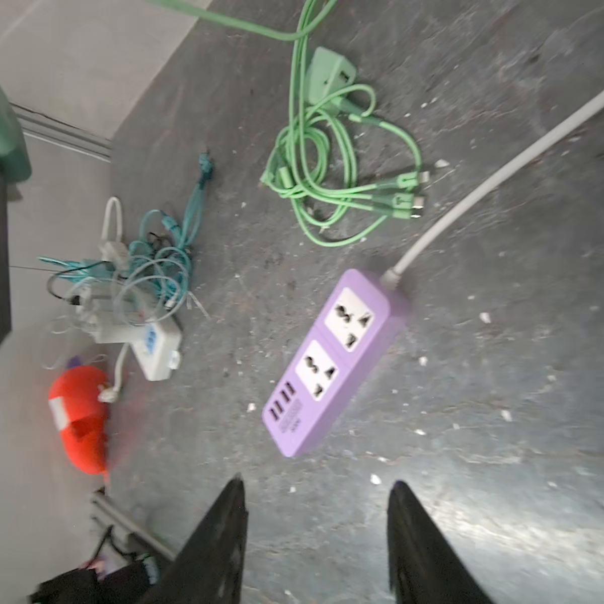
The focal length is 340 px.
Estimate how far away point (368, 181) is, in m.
0.28
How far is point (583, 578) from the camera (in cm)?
17.7
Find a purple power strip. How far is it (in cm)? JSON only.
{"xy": [363, 315], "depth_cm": 24.4}
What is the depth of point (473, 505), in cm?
21.5
